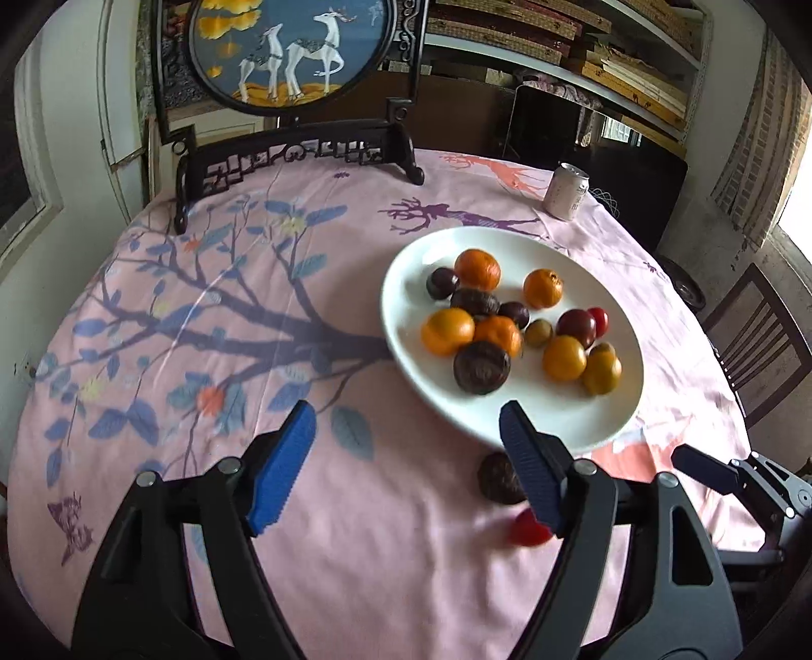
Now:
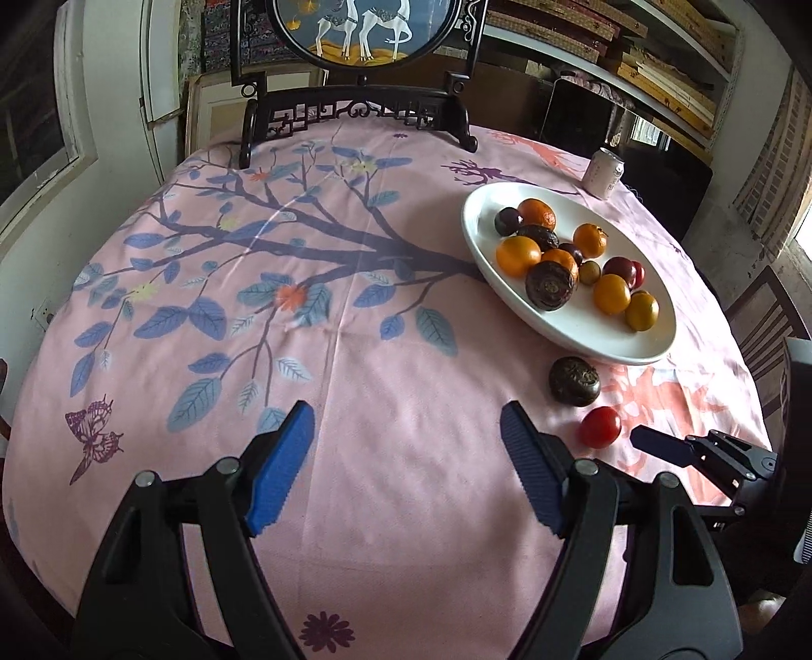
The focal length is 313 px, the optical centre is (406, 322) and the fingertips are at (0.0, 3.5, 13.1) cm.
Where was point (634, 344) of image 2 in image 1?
[591, 412]
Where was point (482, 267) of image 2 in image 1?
[396, 362]
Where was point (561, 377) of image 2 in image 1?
[489, 477]
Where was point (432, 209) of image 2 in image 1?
[359, 275]
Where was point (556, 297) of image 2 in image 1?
[490, 382]
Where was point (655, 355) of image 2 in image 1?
[615, 427]
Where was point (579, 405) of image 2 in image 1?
[511, 503]
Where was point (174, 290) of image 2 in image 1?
[115, 389]
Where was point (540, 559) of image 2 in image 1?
[461, 647]
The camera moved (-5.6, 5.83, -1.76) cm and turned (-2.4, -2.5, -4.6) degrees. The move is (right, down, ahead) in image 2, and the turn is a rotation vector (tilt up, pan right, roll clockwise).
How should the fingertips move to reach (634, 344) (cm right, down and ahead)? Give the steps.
Match in image 1: (591, 412)
Lens distortion: too large to triangulate
Estimated depth ≈ 23.6 cm
Right of the camera ≈ 21.5 cm
Down from the camera ≈ 2.1 cm
From the fingertips = (right, down, depth) − fingertips = (21.5, 2.1, 23.6) − (0.0, 3.5, 13.1) = (21.5, -1.4, 10.5) cm
Between the fingers? no
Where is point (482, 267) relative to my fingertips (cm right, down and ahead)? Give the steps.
Match in image 1: (396, 362)
Lens distortion: small
Without the rotation = (396, 362) rotated by (2.4, 2.5, 4.6) degrees = (407, 348)
Disparity in y = 348 − 267 = 81 px
Pixels from centre = 348 − 322 = 26 px
Depth = (focal length × move down − pixels from centre × move ahead) / disparity = (313 × 5.83 − 26 × (-1.76)) / 81 = (1824.79 − (-45.76)) / 81 = 1870.55 / 81 = 23.1 cm
Right of the camera ≈ 5.8 cm
Down from the camera ≈ -4.2 cm
From the fingertips = (right, down, depth) − fingertips = (5.8, -4.2, 23.1) − (0.0, 3.5, 13.1) = (5.8, -7.7, 10.0) cm
Between the fingers? no
